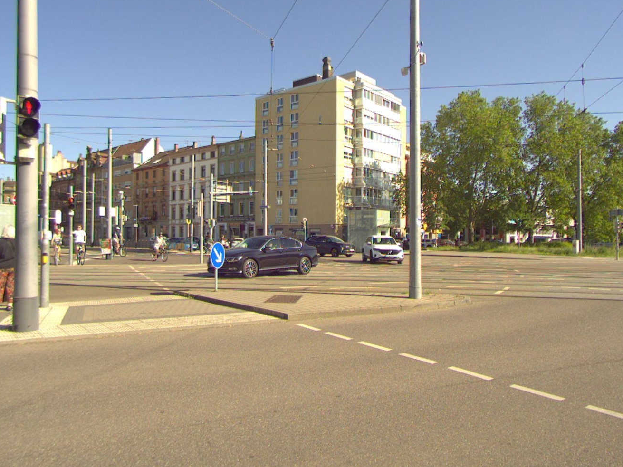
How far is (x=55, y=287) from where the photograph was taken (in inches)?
458

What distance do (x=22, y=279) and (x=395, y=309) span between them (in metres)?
6.27

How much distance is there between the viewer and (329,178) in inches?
2546

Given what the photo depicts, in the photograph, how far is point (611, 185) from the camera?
6081cm

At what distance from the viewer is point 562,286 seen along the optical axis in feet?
45.1

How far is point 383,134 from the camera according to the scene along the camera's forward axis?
72.4m

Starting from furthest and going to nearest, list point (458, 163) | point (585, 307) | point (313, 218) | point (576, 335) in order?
point (313, 218), point (458, 163), point (585, 307), point (576, 335)

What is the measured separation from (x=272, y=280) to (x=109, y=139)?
18740 mm

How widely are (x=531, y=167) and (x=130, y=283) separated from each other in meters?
70.6

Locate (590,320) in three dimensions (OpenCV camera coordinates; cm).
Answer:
(496, 149, 876)

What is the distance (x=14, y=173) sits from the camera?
6233 mm

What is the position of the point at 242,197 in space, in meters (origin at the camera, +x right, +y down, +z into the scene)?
(-11.40, -5.54, 75.49)

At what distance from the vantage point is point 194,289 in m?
10.8

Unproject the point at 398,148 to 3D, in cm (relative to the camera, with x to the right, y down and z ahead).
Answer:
(1440, -1350, 7903)

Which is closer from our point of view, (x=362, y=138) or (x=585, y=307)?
(x=585, y=307)

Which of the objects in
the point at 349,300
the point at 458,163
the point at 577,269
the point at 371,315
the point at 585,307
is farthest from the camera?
the point at 458,163

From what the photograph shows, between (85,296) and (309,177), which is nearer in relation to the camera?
(85,296)

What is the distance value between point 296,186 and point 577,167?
3541cm

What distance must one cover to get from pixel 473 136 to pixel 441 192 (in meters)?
9.86

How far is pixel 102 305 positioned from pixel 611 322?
918 cm

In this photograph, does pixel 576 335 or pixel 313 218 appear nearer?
pixel 576 335

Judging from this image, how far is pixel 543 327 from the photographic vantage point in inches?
310

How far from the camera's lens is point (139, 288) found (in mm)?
11666
